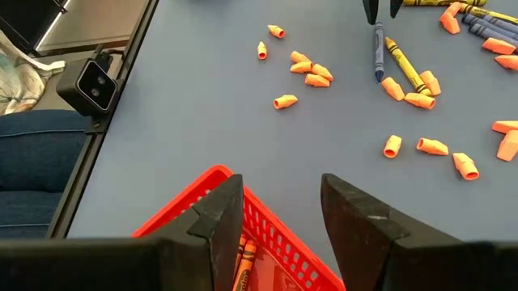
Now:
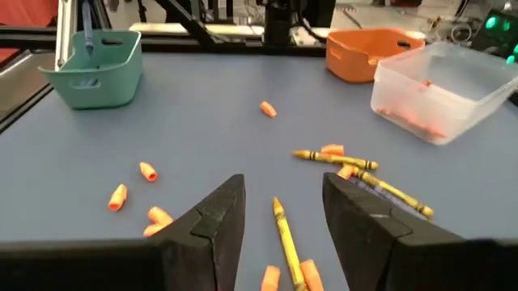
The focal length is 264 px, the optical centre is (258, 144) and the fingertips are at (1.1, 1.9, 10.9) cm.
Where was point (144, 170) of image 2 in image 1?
[273, 29]
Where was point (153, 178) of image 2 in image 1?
[282, 35]
